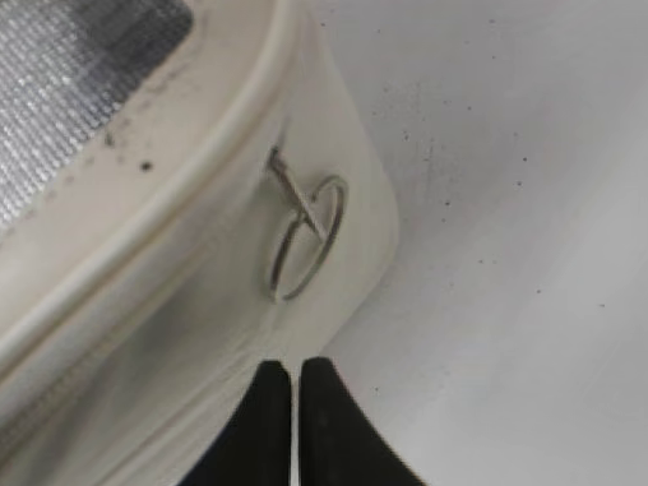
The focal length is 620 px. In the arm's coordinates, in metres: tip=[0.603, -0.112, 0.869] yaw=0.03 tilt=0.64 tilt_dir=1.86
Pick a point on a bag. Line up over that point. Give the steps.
Bag: at (143, 203)
Going straight down, the gripper lands at: (339, 406)
Error right in the image ≈ -0.011 m
Error up in the image ≈ 0.027 m
Image right, in the arm's axes = (cos(yaw), sin(yaw)) = (cos(0.03), sin(0.03)) = (1.000, 0.030)
Image up, in the arm's axes = (-sin(yaw), cos(yaw)) = (-0.030, 1.000)
Move = error right × image right + error up × image up = -0.011 × (1.000, 0.030) + 0.027 × (-0.030, 1.000) = (-0.012, 0.027) m
Target = tip + move = (0.603, -0.112) + (-0.012, 0.027) = (0.591, -0.085) m
Length of the move = √((-0.012)² + 0.027²) = 0.030 m
Lined up to begin with (within 0.02 m)? 0.030 ≥ 0.02, so no
